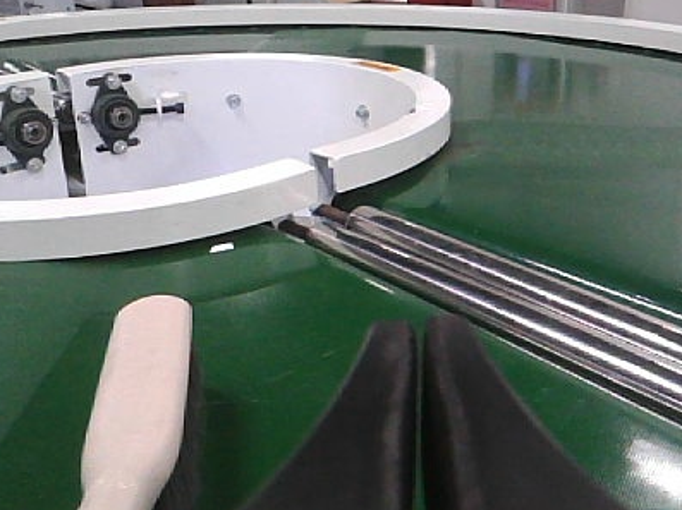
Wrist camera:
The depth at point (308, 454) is 9.2 cm.
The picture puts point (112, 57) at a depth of 141.6 cm.
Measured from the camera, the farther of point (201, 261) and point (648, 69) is point (648, 69).
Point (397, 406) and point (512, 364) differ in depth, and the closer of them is point (397, 406).
